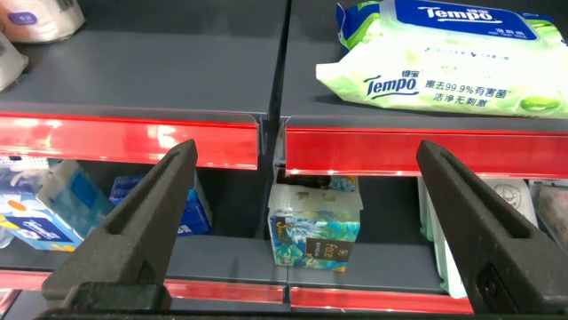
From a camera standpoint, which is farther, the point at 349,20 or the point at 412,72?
the point at 349,20

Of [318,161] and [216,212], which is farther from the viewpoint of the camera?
[216,212]

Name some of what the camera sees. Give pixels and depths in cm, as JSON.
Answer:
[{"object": "wipes pack", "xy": [426, 53], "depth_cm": 20.2}, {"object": "red shelf lip", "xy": [133, 138], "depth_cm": 24.5}]

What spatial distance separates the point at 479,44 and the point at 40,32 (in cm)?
40.9

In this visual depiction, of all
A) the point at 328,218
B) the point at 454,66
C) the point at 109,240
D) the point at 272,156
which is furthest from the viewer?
the point at 328,218

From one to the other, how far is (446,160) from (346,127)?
123 millimetres

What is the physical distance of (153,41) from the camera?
31.8 cm

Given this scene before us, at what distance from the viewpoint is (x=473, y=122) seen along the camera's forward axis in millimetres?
218

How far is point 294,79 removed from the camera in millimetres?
269

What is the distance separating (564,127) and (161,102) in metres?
0.315

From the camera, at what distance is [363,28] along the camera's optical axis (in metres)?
0.231

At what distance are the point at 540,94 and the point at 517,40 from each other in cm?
4.0

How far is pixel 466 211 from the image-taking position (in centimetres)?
9.0

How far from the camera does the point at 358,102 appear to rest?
24.1 cm

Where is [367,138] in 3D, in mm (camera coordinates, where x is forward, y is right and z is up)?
(227, 67, 17)

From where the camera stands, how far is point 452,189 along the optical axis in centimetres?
9.8

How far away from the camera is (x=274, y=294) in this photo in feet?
1.845

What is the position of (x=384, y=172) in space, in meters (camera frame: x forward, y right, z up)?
(0.237, 0.084, -0.011)
